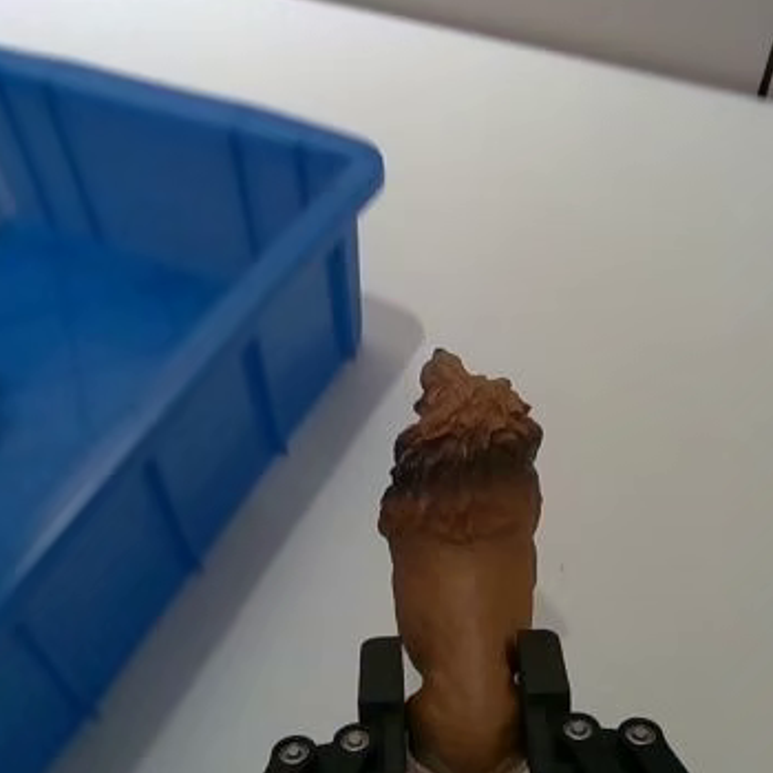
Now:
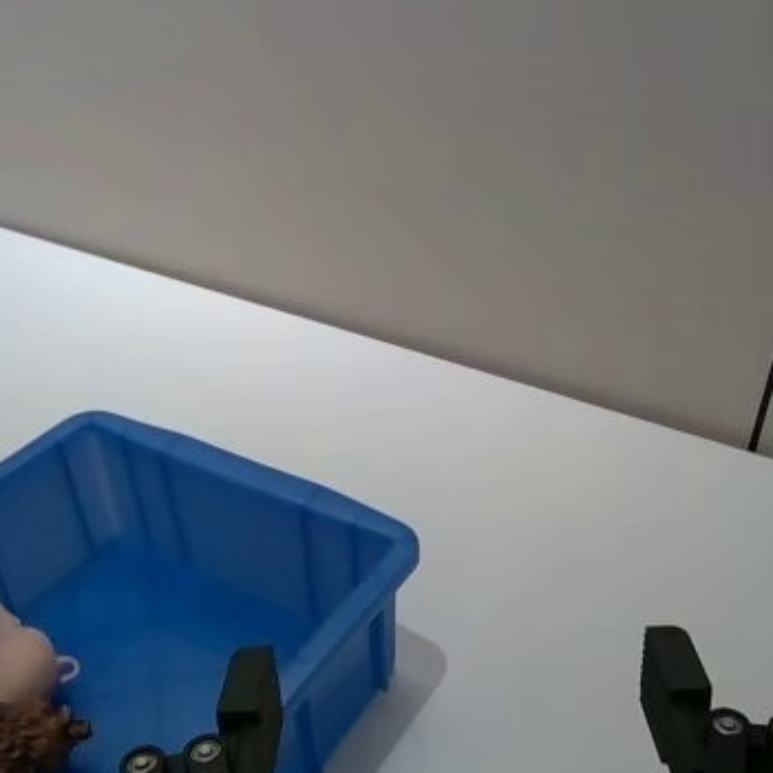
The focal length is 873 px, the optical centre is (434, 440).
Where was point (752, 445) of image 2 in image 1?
[762, 90]
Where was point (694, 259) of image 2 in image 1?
out of view
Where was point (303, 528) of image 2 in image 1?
[236, 164]
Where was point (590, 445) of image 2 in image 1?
[573, 100]
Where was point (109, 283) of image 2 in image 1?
out of view
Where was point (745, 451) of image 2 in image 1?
[754, 98]
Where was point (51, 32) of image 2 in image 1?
out of view
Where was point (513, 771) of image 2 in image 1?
hidden
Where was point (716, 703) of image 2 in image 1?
[736, 355]
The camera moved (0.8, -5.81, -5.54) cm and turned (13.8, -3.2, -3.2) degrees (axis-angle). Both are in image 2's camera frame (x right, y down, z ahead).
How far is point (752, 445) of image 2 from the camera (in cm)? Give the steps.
Same point in image 1: (762, 90)
Lens distortion: small
Corrected for the turn = (762, 90) rotated by (-13.8, 3.2, 3.2) degrees = (810, 330)
Disparity in y = 330 - 445 = -115 px
Pixels from centre = 330 - 440 = -110 px
Depth = (focal length · move down - pixels from centre · move ahead) / disparity = (873 · (-5.81) - (-110) · (-5.54)) / (-115) = (-5072.13 - 609.4) / (-115) = -5681.53 / (-115) = 49.4 cm
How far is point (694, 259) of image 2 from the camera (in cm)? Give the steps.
Same point in image 1: out of view, so can't triangulate
Depth by eye ≈ 45.5 cm
